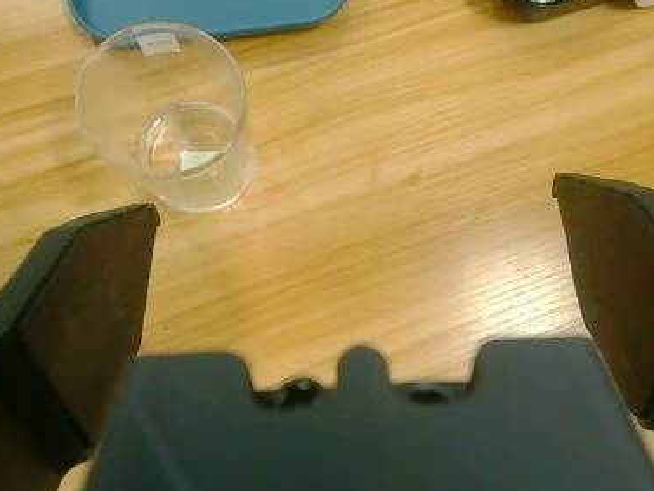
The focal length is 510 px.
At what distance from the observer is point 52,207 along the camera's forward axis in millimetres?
298

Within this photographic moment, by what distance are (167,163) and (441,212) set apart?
165 millimetres

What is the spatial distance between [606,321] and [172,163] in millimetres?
260

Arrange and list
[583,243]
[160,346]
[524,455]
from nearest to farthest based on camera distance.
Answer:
[524,455] → [583,243] → [160,346]

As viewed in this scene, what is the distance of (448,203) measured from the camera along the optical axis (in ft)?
1.019

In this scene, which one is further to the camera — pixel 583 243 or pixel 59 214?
pixel 59 214

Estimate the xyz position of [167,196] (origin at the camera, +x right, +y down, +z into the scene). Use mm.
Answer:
(-82, -25, 268)

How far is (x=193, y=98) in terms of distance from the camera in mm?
311

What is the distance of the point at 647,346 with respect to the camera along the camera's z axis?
84 mm

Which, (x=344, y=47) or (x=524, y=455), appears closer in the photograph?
(x=524, y=455)

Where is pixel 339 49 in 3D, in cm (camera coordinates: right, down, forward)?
(0.8, -12.3, 32.3)

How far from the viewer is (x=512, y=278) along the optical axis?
30.6 centimetres

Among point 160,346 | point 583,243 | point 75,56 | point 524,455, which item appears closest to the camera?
point 524,455

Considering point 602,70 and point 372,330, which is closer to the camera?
point 372,330

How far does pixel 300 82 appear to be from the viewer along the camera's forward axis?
31.8cm

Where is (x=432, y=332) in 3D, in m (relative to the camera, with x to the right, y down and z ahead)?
(0.062, 0.051, 0.298)

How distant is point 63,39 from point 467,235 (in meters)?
0.269

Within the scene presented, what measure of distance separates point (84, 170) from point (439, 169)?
0.209 meters

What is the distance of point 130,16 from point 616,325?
32.1cm

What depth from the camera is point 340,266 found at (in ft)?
0.988

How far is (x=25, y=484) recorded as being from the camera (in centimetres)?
8.1

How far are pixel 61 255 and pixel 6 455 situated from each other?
31 millimetres

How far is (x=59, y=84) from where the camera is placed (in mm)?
308
